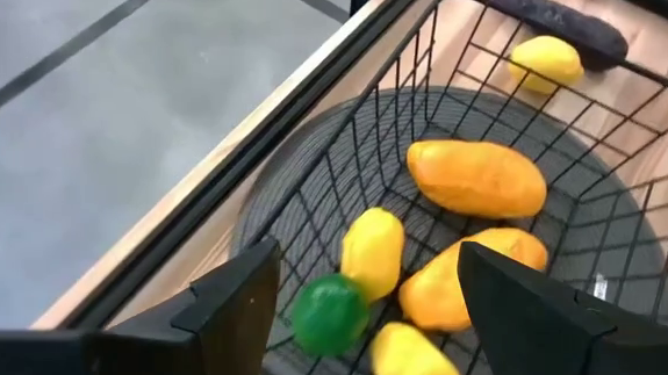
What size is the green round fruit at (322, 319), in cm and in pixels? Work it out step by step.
Actual span ≈ 5.2 cm
Edge pixels: (295, 340), (361, 291)
Span in pixels = √((361 − 295)² + (340 − 291)²) = 82 px
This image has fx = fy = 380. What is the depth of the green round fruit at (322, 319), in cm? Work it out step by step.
Distance = focal length × actual span / span in pixels = 380 × 5.2 / 82 = 24.1 cm
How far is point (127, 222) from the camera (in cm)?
118.6
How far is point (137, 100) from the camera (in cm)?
136.4
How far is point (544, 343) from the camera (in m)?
0.070
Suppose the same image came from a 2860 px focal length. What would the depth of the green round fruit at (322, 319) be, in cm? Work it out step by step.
Distance = focal length × actual span / span in pixels = 2860 × 5.2 / 82 = 181.4 cm
